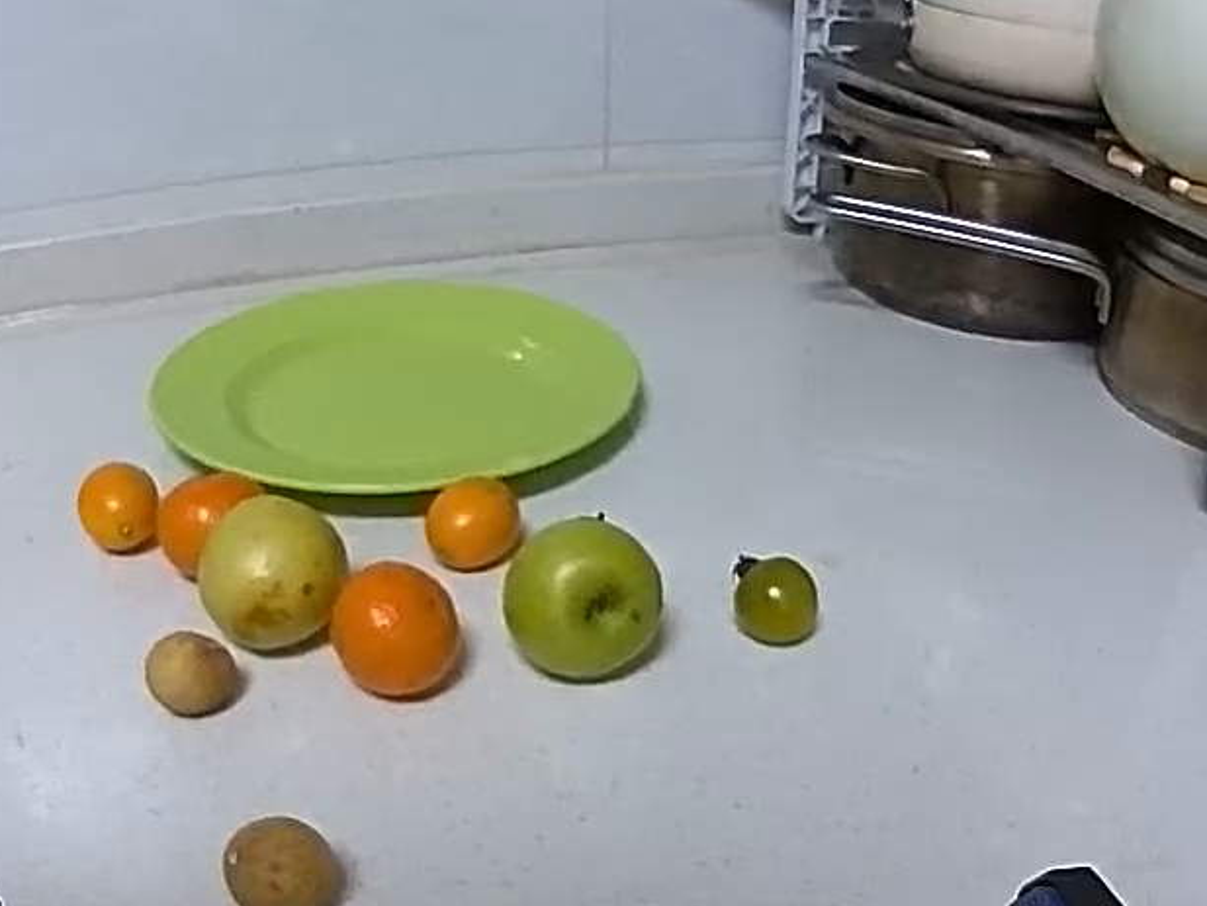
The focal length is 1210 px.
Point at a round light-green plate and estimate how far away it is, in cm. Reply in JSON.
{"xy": [372, 382], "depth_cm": 56.9}
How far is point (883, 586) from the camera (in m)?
0.429
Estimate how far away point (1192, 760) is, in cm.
34.1
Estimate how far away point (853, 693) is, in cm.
37.6
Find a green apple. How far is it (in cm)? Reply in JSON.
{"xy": [580, 593], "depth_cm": 36.3}
